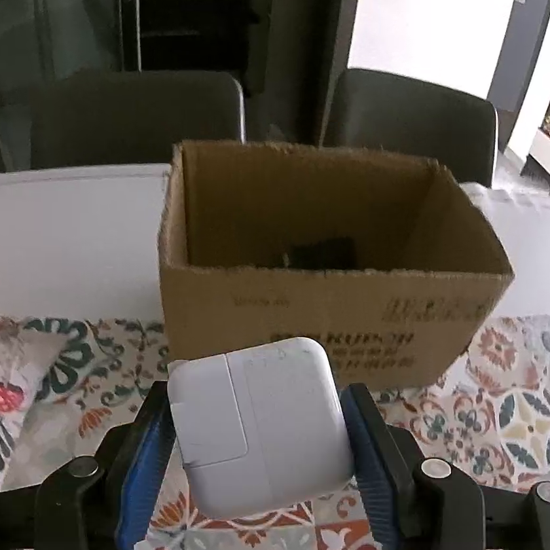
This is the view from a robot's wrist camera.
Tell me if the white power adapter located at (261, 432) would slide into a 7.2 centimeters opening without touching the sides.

Yep.

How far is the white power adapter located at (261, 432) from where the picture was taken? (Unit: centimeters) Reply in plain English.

The white power adapter located at (261, 432) sits 9.5 centimeters from the camera.

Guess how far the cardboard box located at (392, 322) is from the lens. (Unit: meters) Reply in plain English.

The distance between the lens and the cardboard box located at (392, 322) is 0.256 meters.

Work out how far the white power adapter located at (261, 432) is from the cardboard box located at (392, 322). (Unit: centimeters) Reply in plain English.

The white power adapter located at (261, 432) and the cardboard box located at (392, 322) are 18.3 centimeters apart.

